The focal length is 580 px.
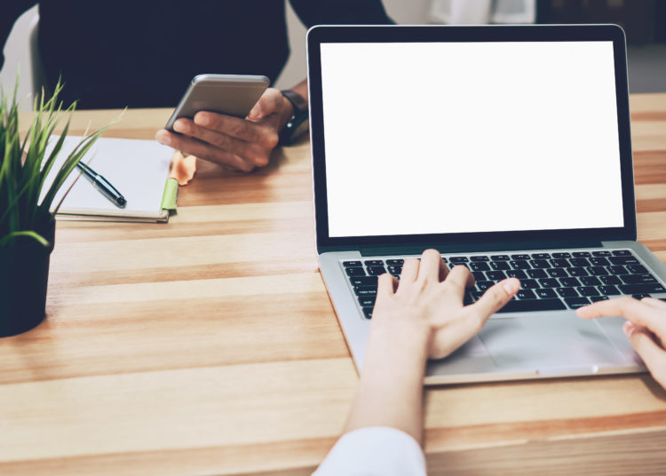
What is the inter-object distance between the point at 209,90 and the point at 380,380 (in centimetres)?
51

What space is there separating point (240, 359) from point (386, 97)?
13.6 inches

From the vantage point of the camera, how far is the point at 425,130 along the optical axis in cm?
68

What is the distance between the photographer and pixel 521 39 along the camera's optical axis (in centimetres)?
69

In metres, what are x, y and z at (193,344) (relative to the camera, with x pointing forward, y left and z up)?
(0.53, 0.13, -0.10)

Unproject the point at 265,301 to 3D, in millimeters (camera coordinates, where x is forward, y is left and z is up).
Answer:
(596, 69, -66)

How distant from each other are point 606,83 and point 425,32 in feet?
0.76

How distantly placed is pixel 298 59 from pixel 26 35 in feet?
5.60

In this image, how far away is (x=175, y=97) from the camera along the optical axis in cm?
139

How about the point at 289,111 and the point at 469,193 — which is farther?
the point at 289,111

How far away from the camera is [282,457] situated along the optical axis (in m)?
0.41

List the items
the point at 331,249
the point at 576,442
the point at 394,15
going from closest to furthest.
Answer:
1. the point at 576,442
2. the point at 331,249
3. the point at 394,15

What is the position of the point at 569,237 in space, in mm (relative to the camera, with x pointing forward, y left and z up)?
(683, -281, 1)

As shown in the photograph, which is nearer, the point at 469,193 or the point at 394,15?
the point at 469,193

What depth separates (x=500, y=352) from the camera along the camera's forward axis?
1.65 ft

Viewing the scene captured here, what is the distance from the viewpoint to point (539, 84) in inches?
27.3

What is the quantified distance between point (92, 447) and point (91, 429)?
0.02 metres

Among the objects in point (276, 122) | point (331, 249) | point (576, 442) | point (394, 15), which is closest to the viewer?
point (576, 442)

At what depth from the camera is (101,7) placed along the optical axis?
50.8 inches

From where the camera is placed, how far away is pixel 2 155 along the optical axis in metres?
0.49

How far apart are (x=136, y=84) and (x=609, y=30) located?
3.44 ft

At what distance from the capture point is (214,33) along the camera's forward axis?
1372 mm

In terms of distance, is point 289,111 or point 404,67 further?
point 289,111
